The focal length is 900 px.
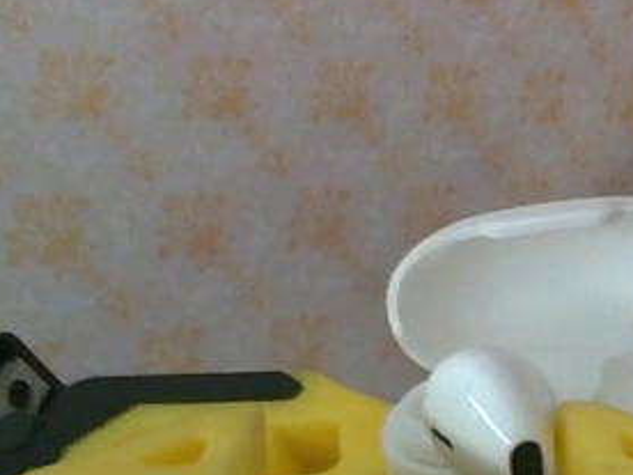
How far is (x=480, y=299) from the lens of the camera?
4.72 inches

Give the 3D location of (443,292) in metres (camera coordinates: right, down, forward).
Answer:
(0.017, 0.007, 0.120)

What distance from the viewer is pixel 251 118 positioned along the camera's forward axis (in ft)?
2.069

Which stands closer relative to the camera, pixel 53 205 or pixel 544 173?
pixel 53 205

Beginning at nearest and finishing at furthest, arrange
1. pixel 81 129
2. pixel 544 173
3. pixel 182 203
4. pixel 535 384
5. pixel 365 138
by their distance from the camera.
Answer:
pixel 535 384, pixel 81 129, pixel 182 203, pixel 365 138, pixel 544 173

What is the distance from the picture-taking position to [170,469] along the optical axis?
81 mm

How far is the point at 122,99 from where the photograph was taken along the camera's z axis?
23.31 inches

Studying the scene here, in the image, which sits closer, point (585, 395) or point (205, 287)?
point (585, 395)

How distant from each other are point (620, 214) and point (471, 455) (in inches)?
1.41

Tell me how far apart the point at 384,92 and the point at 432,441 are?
0.583 m

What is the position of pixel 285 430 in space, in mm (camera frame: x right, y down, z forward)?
(-4, 27, 133)

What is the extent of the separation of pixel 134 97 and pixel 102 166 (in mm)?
49

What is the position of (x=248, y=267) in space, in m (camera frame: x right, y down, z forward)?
(-0.047, 0.020, 0.654)

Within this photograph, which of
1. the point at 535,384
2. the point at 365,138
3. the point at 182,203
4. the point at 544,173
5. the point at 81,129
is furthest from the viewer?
the point at 544,173

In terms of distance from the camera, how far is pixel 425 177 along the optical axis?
2.295 ft

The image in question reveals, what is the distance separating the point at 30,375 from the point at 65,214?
426 millimetres

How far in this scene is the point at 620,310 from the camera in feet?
0.375

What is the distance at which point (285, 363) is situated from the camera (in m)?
0.682

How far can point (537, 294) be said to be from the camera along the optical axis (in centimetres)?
11.8

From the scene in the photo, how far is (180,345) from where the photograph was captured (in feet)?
2.115

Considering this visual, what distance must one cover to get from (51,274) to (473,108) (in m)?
0.335

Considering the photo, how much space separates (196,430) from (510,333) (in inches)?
1.92
